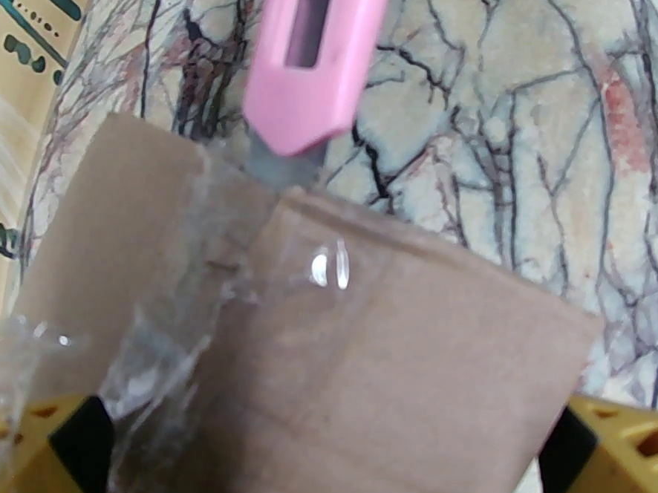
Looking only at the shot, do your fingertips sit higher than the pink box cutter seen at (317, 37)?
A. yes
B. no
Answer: B.
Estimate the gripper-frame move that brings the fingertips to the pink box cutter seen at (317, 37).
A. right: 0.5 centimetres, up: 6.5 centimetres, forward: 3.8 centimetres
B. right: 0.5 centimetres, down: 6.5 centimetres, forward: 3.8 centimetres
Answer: A.
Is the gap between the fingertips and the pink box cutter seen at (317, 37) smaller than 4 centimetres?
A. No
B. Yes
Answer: A.
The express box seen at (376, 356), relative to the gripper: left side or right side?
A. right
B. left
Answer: A.
